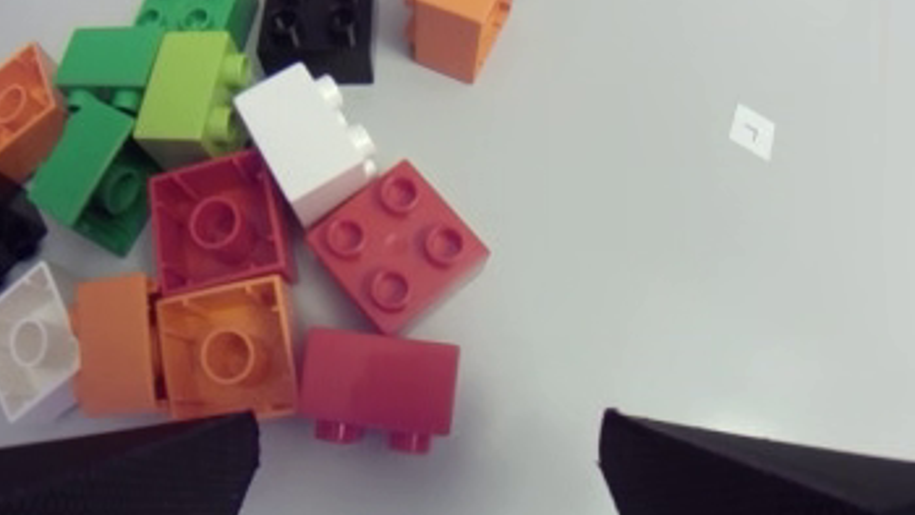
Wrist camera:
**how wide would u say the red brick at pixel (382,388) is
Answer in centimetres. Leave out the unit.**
2.1

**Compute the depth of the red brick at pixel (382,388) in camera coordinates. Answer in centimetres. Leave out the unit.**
11.9

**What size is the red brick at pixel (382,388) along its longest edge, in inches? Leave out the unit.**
1.3

